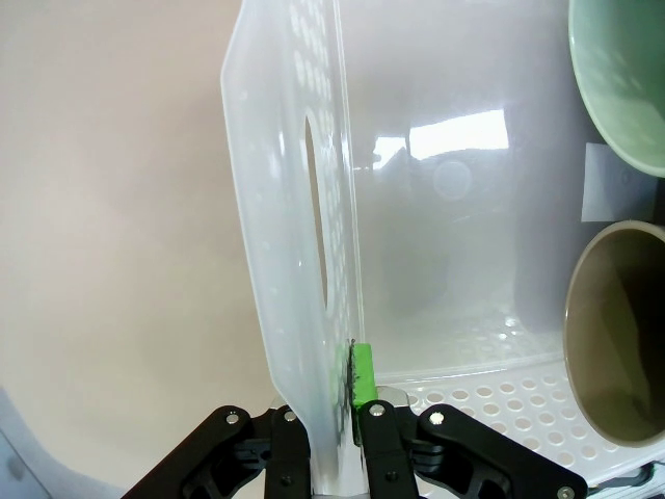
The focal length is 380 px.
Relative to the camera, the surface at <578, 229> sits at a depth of 6.9 in.
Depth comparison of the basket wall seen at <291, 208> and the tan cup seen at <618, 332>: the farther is the tan cup.
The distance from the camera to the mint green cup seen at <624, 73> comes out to 5.3 in.
